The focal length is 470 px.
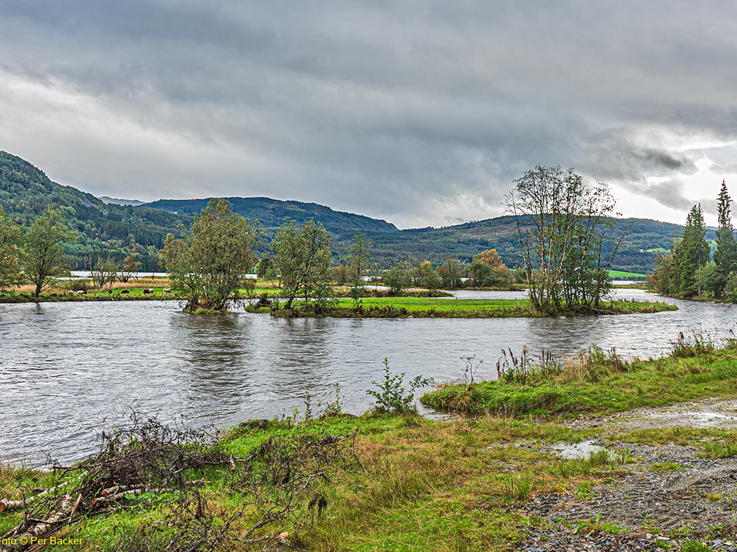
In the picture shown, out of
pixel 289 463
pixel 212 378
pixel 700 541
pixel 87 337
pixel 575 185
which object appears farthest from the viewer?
pixel 575 185

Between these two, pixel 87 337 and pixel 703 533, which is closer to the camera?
pixel 703 533

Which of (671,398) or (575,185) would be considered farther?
(575,185)

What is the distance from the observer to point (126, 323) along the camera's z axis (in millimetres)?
47309

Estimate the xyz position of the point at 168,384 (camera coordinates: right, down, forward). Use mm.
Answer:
(-9107, 4965, 21314)

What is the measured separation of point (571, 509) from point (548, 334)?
35.8 m

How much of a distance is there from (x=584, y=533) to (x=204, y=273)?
62.5m

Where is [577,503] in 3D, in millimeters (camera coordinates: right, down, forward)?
(3409, 3716, 7805)

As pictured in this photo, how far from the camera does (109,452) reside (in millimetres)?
9258

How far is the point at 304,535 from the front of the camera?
6.75 metres

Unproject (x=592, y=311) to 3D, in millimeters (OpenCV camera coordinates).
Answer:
(29534, 4711, 63106)

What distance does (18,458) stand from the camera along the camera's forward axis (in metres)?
12.1

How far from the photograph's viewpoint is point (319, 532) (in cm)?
683

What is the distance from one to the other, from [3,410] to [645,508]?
19.8m

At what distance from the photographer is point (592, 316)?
2367 inches

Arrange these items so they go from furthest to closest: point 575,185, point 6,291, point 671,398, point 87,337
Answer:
point 6,291
point 575,185
point 87,337
point 671,398

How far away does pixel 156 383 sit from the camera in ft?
70.6

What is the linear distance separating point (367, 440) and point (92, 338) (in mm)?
32005

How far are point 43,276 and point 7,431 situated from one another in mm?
75994

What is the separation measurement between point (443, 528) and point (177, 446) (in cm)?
598

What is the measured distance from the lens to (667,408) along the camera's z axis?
1555 cm

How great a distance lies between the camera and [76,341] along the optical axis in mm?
34197

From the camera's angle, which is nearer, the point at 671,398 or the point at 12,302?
the point at 671,398
